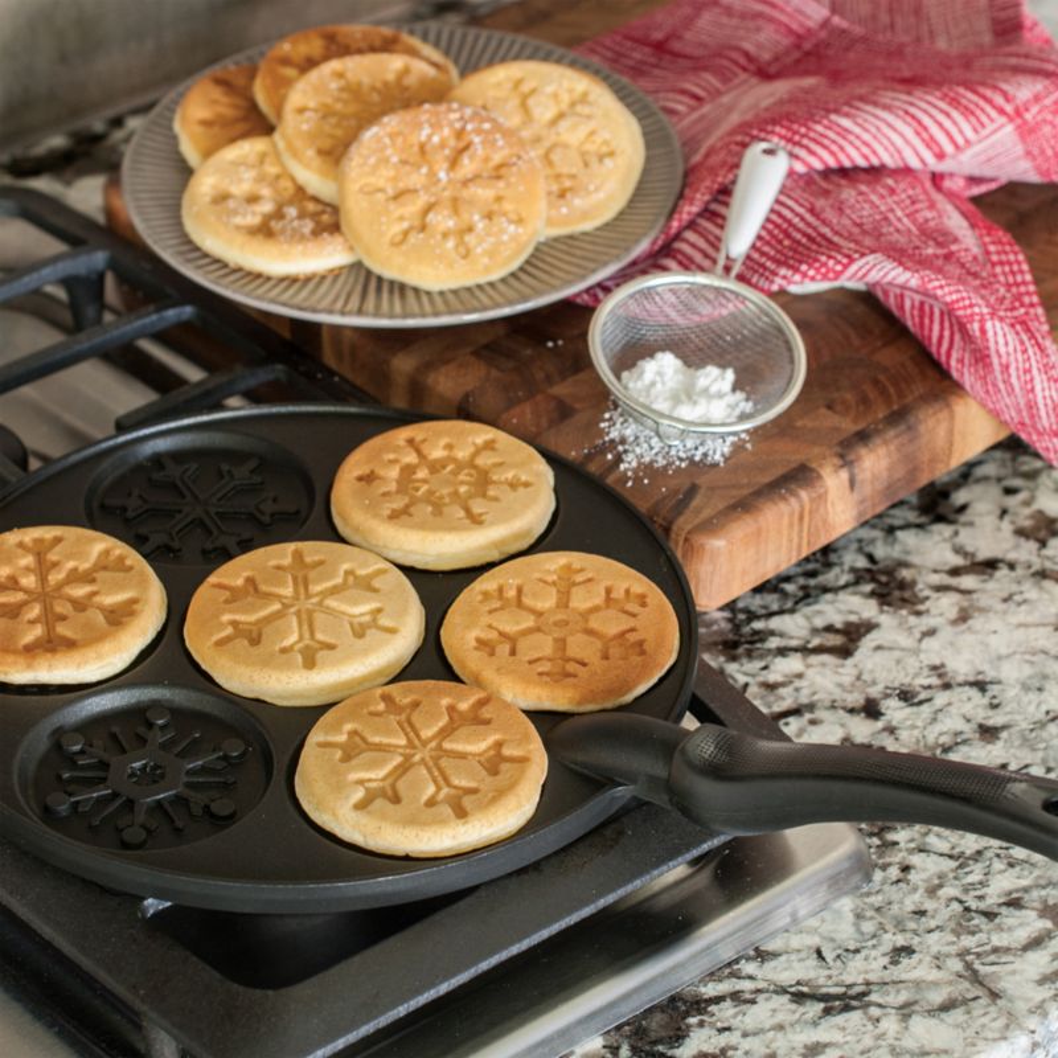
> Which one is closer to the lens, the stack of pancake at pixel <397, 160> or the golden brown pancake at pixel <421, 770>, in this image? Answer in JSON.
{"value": "golden brown pancake"}
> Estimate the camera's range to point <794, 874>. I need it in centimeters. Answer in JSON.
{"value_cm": 78.6}
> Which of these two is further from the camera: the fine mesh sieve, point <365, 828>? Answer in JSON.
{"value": "fine mesh sieve"}
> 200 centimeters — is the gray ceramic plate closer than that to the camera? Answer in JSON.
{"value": true}
